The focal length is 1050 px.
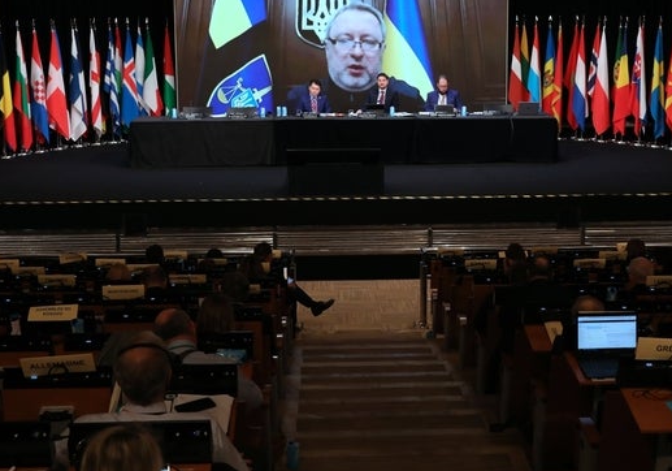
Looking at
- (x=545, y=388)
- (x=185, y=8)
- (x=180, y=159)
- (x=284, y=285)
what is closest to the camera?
(x=545, y=388)

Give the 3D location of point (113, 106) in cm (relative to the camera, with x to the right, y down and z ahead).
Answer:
(-405, -236, 1915)

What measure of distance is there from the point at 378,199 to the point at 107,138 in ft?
27.6

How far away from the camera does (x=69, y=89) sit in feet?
62.5

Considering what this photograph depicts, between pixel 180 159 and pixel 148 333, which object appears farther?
pixel 180 159

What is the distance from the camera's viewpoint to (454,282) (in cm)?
902

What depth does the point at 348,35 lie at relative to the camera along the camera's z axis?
1925 cm

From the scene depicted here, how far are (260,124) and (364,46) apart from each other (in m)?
4.10

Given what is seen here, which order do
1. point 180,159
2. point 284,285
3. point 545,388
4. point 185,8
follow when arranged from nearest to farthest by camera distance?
point 545,388, point 284,285, point 180,159, point 185,8

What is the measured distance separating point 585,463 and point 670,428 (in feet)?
2.53

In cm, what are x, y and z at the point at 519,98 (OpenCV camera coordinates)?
(339, -253, 1938)

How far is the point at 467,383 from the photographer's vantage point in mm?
8059

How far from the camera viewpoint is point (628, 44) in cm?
2061

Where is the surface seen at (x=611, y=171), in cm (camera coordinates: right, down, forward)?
(407, -95, 1553)

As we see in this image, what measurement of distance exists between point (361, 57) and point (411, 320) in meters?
9.48

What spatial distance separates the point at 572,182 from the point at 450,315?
19.6 ft

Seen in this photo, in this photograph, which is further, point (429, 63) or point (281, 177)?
point (429, 63)

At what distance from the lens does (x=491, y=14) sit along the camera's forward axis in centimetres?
1937

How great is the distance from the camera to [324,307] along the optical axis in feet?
34.2

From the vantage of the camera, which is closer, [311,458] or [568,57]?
[311,458]

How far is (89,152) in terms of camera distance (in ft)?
60.2

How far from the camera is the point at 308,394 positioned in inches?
301

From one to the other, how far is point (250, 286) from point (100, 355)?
108 inches
